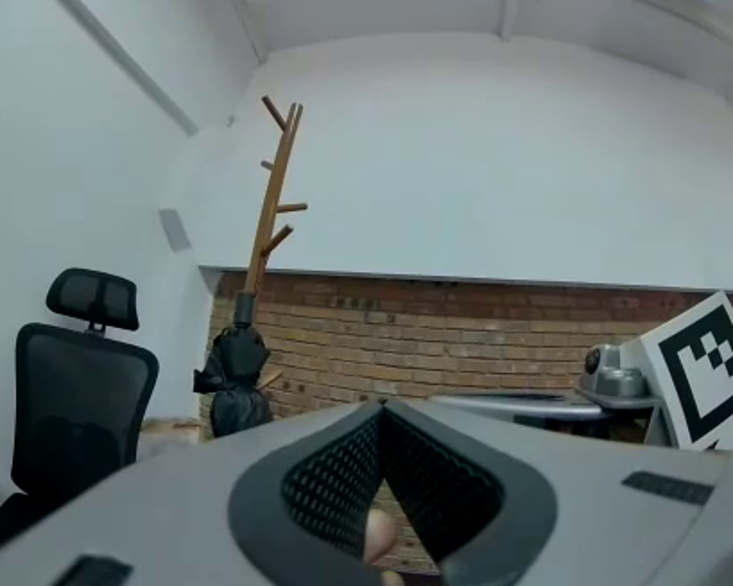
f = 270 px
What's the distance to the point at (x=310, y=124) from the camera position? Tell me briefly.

The point at (x=310, y=124) has a depth from the camera of 127 centimeters.

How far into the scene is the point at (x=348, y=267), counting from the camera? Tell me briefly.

The point at (x=348, y=267) is at a depth of 108 centimeters.

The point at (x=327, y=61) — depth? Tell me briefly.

The point at (x=327, y=61) sits 137 centimeters from the camera.

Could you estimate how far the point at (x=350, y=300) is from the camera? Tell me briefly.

In this image, the depth of the point at (x=350, y=300) is roughly 118 centimeters.

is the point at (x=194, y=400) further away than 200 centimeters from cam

no

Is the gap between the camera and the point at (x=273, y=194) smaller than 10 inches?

no

